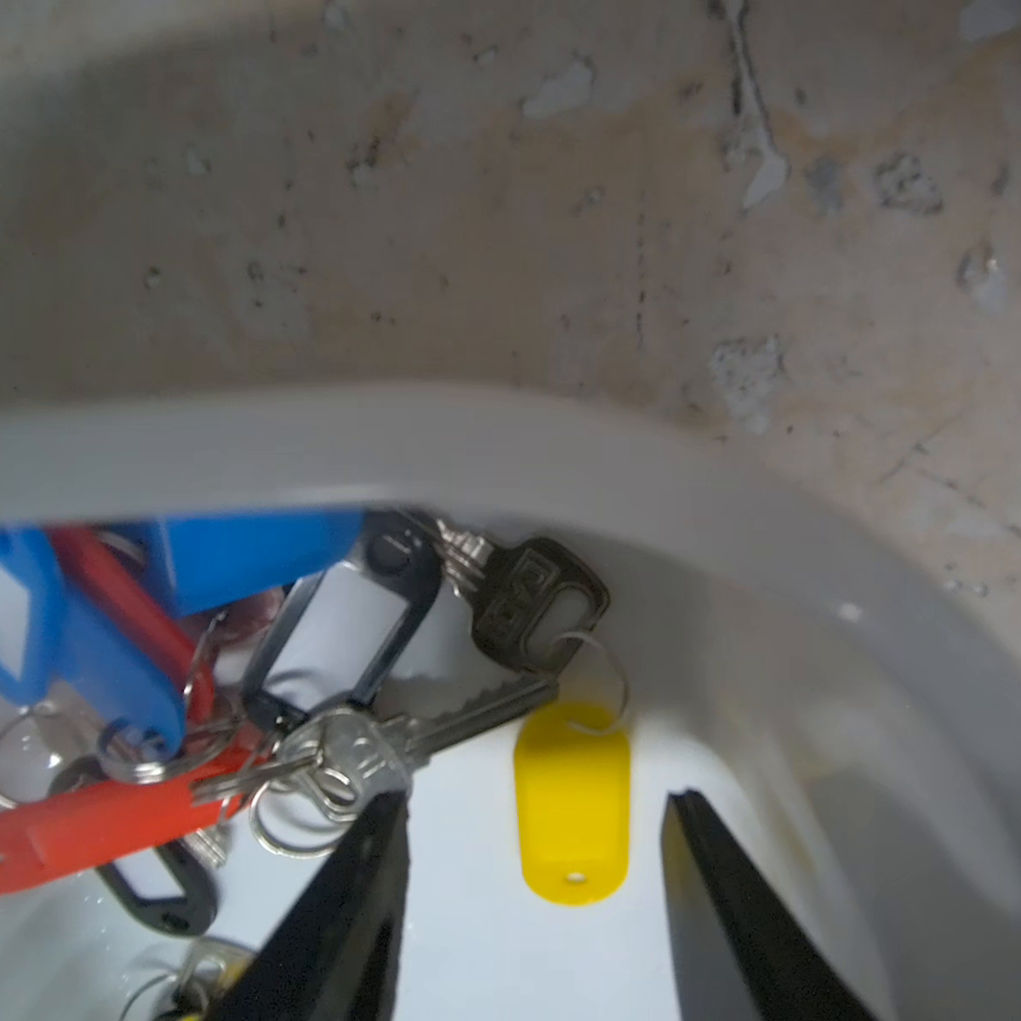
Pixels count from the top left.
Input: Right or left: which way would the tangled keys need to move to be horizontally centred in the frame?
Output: Right
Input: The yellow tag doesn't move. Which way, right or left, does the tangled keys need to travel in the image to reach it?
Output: Right
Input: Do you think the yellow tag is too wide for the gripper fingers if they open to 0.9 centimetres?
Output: Yep
